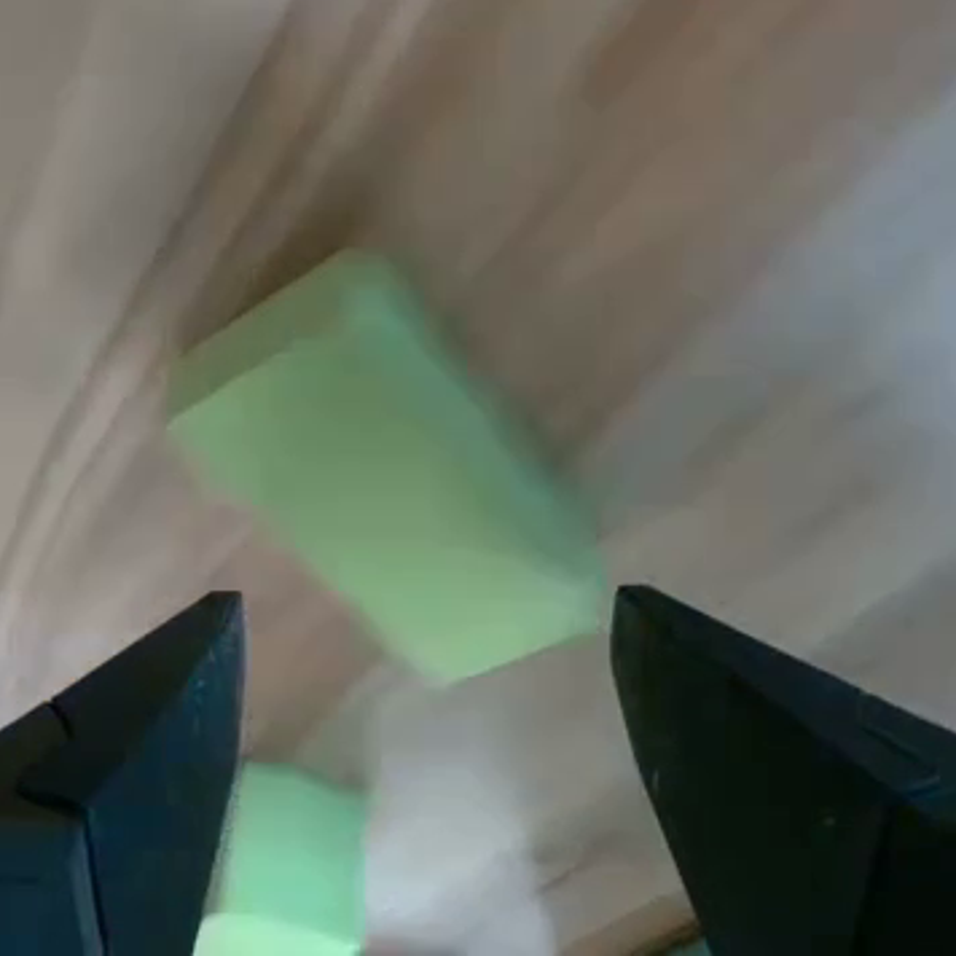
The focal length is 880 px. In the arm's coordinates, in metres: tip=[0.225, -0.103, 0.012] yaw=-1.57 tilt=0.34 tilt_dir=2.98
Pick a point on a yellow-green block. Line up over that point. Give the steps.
Yellow-green block: at (334, 422)
Going straight down, the gripper lands at: (438, 566)
Gap right in the picture ≈ -0.013 m
Gap up in the picture ≈ 0.024 m
Picture right, in the arm's axes = (cos(yaw), sin(yaw)) = (cos(-1.57), sin(-1.57)) = (0.001, -1.000)
Picture up, in the arm's axes = (-sin(yaw), cos(yaw)) = (1.000, 0.001)
Move = gap right × picture right + gap up × picture up = -0.013 × (0.001, -1.000) + 0.024 × (1.000, 0.001) = (0.024, 0.013) m
Target = tip + move = (0.225, -0.103) + (0.024, 0.013) = (0.249, -0.090) m
Distance to move = √(0.024² + 0.013²) = 0.027 m
Lined up before moving (within 0.02 m)? 0.027 ≥ 0.02, so no
